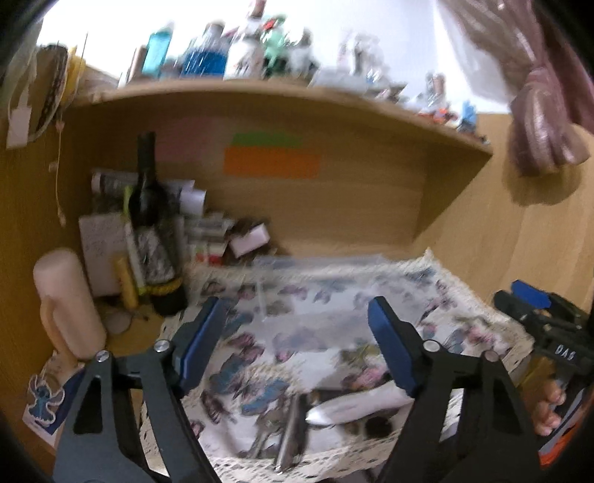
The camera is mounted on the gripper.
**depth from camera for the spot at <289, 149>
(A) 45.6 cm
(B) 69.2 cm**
A

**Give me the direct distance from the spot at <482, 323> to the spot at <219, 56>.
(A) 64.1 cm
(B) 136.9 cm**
A

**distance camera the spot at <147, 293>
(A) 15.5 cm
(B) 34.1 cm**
B

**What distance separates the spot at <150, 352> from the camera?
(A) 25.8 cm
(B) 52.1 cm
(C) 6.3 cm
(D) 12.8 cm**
C

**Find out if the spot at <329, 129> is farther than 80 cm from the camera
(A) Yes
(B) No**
B

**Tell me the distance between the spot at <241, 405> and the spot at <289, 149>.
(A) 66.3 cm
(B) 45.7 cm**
B

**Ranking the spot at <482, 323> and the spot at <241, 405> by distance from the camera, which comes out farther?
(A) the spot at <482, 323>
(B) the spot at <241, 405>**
A

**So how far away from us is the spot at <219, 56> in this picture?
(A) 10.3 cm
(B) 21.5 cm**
B

